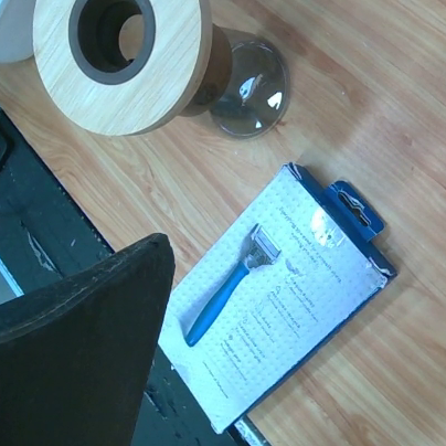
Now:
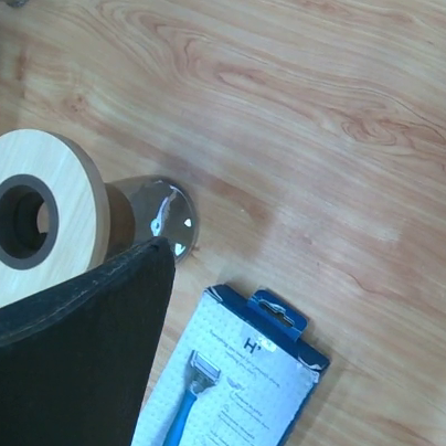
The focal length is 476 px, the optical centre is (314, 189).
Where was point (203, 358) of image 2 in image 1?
[266, 234]
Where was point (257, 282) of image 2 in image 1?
[339, 172]
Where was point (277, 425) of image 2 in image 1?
[328, 320]
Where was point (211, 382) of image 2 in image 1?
[268, 260]
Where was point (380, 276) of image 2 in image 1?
out of view
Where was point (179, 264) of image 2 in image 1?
[259, 136]
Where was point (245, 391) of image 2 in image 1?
[302, 278]
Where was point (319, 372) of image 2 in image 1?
[387, 278]
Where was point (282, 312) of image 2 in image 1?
[359, 209]
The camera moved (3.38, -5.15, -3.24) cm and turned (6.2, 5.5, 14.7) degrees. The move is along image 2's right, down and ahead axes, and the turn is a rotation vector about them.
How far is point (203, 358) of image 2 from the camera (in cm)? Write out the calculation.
In image 1: (266, 234)
Lens distortion: small
Without the rotation = (266, 234) rotated by (-6.2, -5.5, -14.7) degrees = (239, 304)
Parallax in y = 304 − 358 = -54 px
Pixels from centre = 304 − 189 = 115 px
Depth = (focal length × move down − pixels from centre × move ahead) / parallax = (476 × (-5.15) − 115 × (-3.24)) / (-54) = (-2451.4 − (-372.6)) / (-54) = -2078.8 / (-54) = 38.5 cm
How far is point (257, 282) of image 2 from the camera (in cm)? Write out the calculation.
In image 1: (339, 172)
Lens distortion: small
Without the rotation = (339, 172) rotated by (-6.2, -5.5, -14.7) degrees = (295, 223)
Parallax in y = 223 − 282 = -59 px
Pixels from centre = 223 − 189 = 34 px
Depth = (focal length × move down − pixels from centre × move ahead) / parallax = (476 × (-5.15) − 34 × (-3.24)) / (-59) = (-2451.4 − (-110.16)) / (-59) = -2341.24 / (-59) = 39.7 cm
